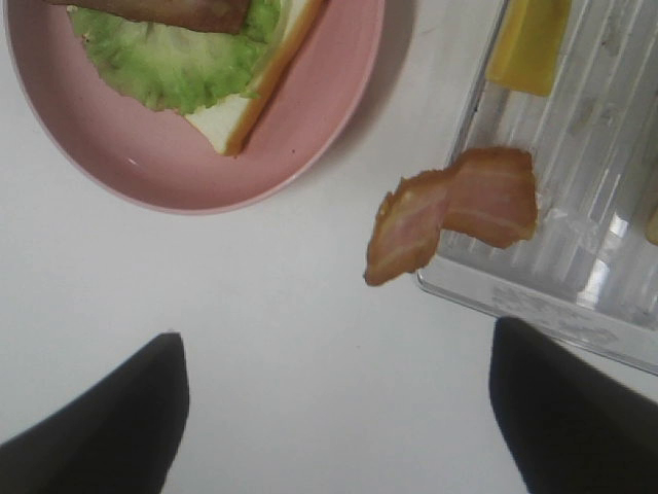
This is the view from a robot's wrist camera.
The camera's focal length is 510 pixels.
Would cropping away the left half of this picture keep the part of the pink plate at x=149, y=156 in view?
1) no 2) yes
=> 1) no
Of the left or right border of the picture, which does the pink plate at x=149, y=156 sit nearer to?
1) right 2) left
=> 2) left
